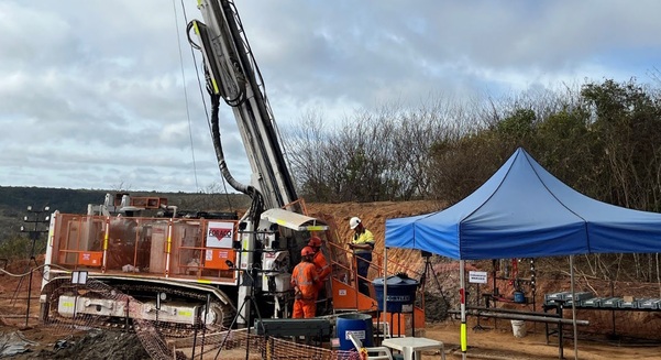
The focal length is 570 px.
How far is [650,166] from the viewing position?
15.2 metres

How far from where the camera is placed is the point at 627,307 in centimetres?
1046

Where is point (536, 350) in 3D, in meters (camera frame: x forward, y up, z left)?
(10.53, -3.13, -3.77)

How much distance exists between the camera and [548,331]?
1142cm

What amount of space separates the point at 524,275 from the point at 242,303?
7.88 m

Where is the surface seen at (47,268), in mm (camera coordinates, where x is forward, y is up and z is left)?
(11641, -1783, 5728)

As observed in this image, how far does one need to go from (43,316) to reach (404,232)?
7.92m

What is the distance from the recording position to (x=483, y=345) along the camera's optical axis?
11.0m

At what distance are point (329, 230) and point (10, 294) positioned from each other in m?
14.0

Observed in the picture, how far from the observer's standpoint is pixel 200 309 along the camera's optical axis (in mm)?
11297

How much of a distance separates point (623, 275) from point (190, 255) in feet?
35.9

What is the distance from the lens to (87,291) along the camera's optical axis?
11891 mm

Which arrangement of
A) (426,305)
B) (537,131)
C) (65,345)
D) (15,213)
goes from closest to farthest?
(65,345), (426,305), (537,131), (15,213)

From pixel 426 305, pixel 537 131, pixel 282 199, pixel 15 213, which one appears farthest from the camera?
pixel 15 213

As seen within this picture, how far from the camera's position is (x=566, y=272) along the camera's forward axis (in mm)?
14531

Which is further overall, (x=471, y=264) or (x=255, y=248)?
(x=471, y=264)

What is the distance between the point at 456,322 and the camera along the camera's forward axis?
1379cm

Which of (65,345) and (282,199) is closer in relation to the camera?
(65,345)

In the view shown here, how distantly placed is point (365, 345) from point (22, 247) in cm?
2247

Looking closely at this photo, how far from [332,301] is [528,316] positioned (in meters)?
3.50

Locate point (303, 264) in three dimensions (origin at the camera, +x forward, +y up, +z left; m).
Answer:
(9.45, -1.39, 0.45)

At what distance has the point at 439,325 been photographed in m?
13.7

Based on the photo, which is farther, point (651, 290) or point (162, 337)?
point (651, 290)
